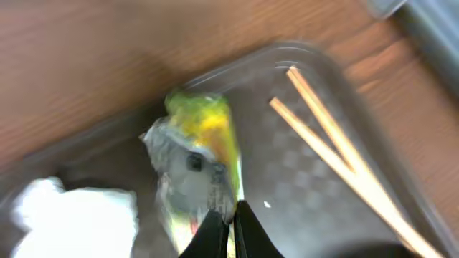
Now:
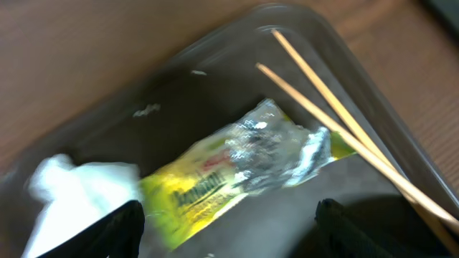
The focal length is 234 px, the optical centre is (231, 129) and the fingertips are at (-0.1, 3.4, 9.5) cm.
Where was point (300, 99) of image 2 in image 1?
[308, 137]
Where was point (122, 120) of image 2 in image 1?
[123, 141]
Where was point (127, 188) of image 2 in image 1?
[123, 218]
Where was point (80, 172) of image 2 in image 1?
[72, 198]
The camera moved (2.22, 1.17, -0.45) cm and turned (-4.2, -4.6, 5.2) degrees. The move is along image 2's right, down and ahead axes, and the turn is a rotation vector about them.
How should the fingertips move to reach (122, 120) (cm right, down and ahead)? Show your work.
Same point in image 1: (123, 141)
Lens distortion: small
Without the rotation = (123, 141) rotated by (4.2, 4.6, -5.2) degrees = (146, 132)
Parallax in x = 146 - 122 = 24 px
Pixels from centre = 146 - 231 = -85 px
Depth = (focal length * move right - pixels from centre * move ahead) / parallax = (234 * 2.22 - (-85) * (-0.45)) / 24 = (519.48 - 38.25) / 24 = 481.23 / 24 = 20.1 cm
Right of the camera = (x - centre x) * depth / focal length = (122 - 231) * 20.1 / 234 = -9.4 cm
Down from the camera = (y - centre y) * depth / focal length = (120 - 129) * 20.1 / 234 = -0.8 cm
Offset = (right, down, depth) - fingertips = (-9.4, -0.8, 20.1) - (-0.1, 3.4, 9.5) = (-9.3, -4.2, 10.6) cm
Between the fingers? no
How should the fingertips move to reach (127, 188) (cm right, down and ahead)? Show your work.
Same point in image 1: (123, 218)
Lens distortion: small
Without the rotation = (123, 218) rotated by (4.2, 4.6, -5.2) degrees = (155, 204)
Parallax in x = 155 - 127 = 28 px
Pixels from centre = 155 - 231 = -76 px
Depth = (focal length * move right - pixels from centre * move ahead) / parallax = (234 * 2.22 - (-76) * (-0.45)) / 28 = (519.48 - 34.2) / 28 = 485.28 / 28 = 17.3 cm
Right of the camera = (x - centre x) * depth / focal length = (127 - 231) * 17.3 / 234 = -7.7 cm
Down from the camera = (y - centre y) * depth / focal length = (188 - 129) * 17.3 / 234 = 4.4 cm
Offset = (right, down, depth) - fingertips = (-7.7, 4.4, 17.3) - (-0.1, 3.4, 9.5) = (-7.6, 1.0, 7.8) cm
Between the fingers? no
